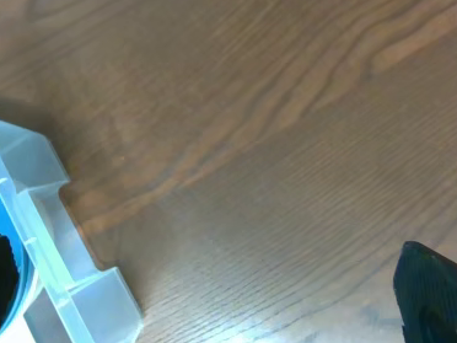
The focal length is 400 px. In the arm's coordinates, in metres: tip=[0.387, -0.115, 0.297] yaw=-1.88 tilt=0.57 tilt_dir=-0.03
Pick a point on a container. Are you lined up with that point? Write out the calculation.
Container: pixel (84, 312)
Where the gripper would land: (255, 197)
Offset right in the picture ≈ -0.127 m
Offset up in the picture ≈ -0.083 m
Picture right, in the arm's axes = (cos(yaw), sin(yaw)) = (cos(-1.88), sin(-1.88)) = (-0.304, -0.953)
Picture up, in the arm's axes = (-sin(yaw), cos(yaw)) = (0.953, -0.304)
Move = offset right × picture right + offset up × picture up = -0.127 × (-0.304, -0.953) + (-0.083) × (0.953, -0.304) = (-0.040, 0.146) m
Target = tip + move = (0.387, -0.115) + (-0.040, 0.146) = (0.347, 0.031) m
Length of the move = √((-0.040)² + 0.146²) = 0.151 m
Lined up (within 0.02 m)? 0.151 ≥ 0.02, so no
